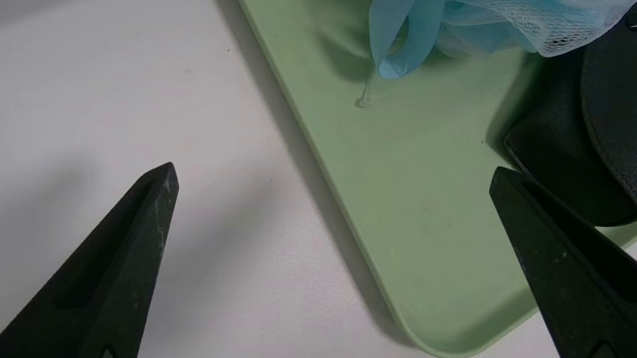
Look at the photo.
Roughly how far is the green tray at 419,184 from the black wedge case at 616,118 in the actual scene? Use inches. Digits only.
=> 3.9
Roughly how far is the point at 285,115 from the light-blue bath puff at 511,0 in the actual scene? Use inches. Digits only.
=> 4.0
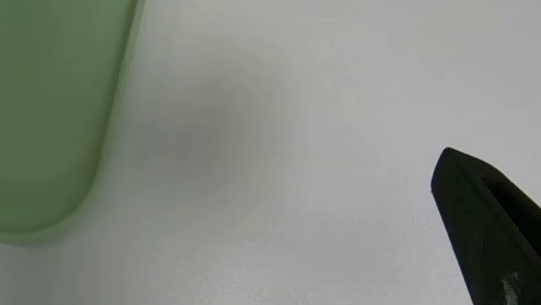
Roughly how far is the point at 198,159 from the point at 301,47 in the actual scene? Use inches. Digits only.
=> 2.4
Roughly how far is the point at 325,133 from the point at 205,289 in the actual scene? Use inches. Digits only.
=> 3.1
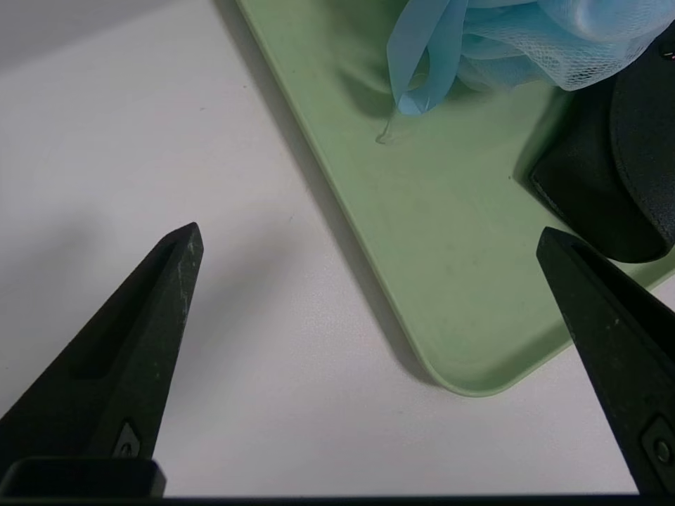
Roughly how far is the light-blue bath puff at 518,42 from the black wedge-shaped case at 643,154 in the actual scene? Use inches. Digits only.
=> 3.6
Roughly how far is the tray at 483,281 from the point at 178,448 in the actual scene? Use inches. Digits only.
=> 6.3
